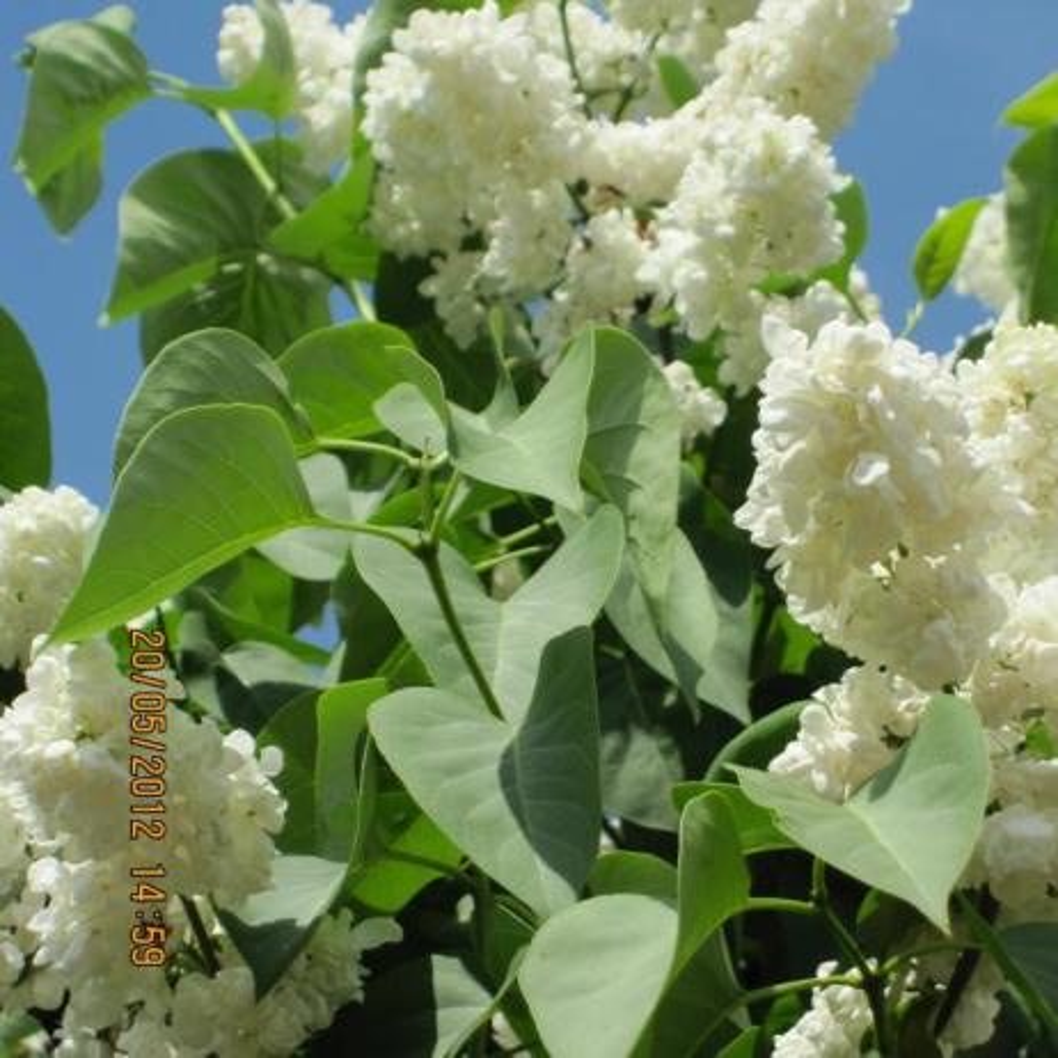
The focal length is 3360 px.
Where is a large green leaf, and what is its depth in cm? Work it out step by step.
Location: (509, 775)
Endpoints: (447, 692), (582, 885)
Apparent size = sqrt((582 - 447)^2 + (885 - 692)^2) = 236 px
Real size: about 7.5 cm
Depth = focal length * real size / apparent size = 3360 * 7.5 / 236 = 106.8 cm
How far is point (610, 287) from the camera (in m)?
1.573
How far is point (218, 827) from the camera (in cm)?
112.5
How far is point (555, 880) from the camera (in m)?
1.029
